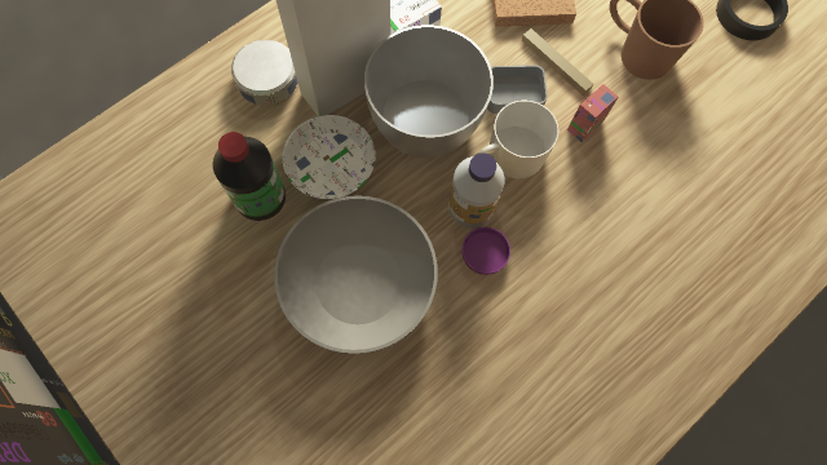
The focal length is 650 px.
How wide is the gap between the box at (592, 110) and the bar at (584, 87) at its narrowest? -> 0.022 m
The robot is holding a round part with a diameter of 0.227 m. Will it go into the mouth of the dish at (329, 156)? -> nope
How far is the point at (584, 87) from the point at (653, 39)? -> 0.103 m
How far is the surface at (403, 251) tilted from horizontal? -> 33 degrees
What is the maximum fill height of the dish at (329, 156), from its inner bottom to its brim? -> 0.022 m
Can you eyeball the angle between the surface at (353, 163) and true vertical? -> 90 degrees
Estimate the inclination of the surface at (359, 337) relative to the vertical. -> 53 degrees
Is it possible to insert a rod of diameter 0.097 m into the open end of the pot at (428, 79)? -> yep
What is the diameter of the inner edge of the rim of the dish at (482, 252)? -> 0.056 m
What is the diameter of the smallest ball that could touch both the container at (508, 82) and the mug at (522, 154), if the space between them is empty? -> 0.020 m
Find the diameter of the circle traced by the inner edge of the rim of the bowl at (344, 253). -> 0.180 m
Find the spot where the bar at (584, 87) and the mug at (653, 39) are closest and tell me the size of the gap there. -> 0.061 m
